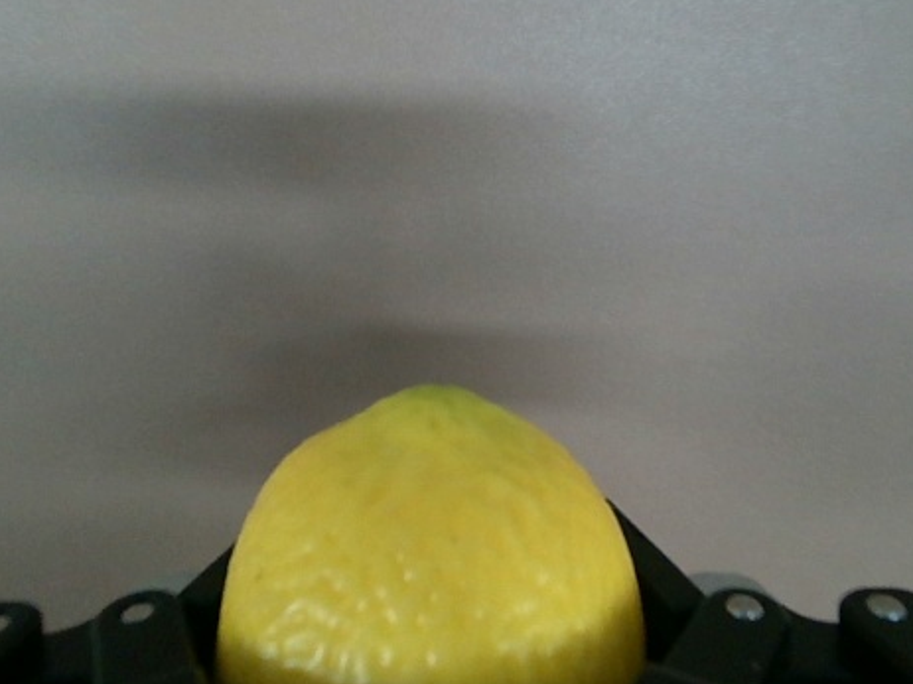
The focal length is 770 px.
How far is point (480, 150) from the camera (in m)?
0.252
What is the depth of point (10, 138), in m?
0.252
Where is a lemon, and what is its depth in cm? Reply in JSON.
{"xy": [432, 556], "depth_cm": 10.1}
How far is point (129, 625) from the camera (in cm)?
10.3
